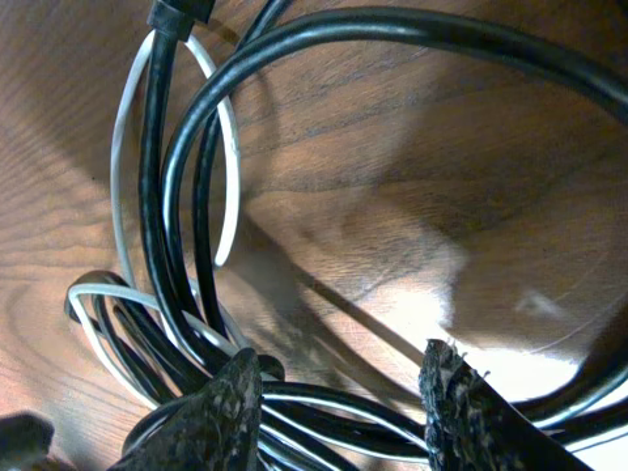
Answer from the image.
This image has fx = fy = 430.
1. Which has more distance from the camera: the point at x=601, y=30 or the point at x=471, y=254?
point at x=471, y=254
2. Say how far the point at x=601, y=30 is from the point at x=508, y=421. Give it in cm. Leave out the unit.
6.2
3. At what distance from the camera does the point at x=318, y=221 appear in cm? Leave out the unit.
11.3
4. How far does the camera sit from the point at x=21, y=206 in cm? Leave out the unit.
23.0
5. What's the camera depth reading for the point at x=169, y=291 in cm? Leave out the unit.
12.3
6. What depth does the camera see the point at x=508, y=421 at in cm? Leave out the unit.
6.2
